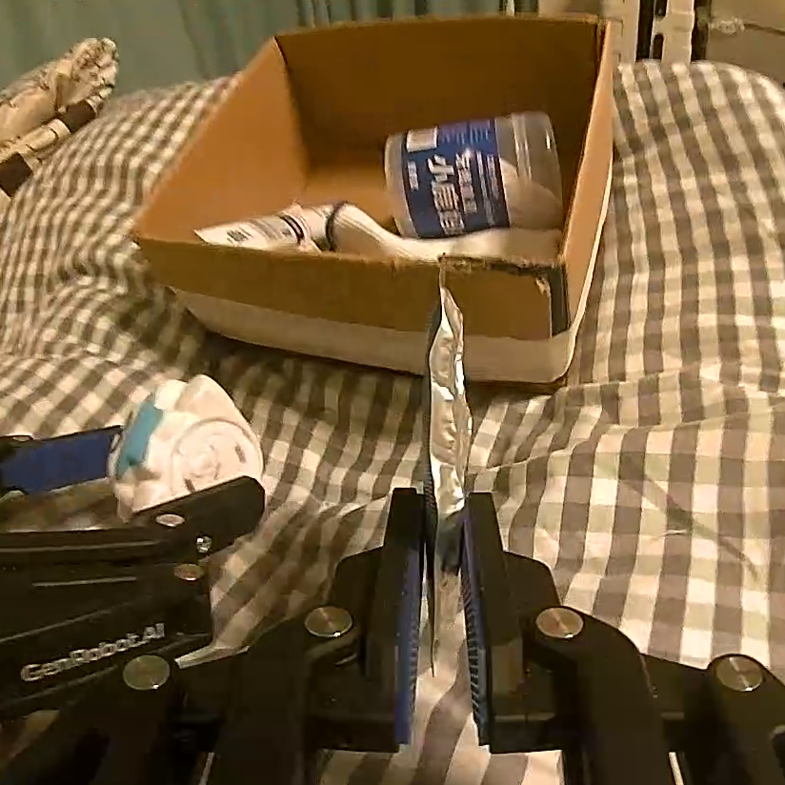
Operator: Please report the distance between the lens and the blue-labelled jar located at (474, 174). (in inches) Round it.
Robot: approx. 11 inches
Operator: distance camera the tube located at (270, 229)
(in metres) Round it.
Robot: approx. 0.31 metres
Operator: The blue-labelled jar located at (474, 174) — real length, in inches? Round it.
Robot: approx. 3 inches
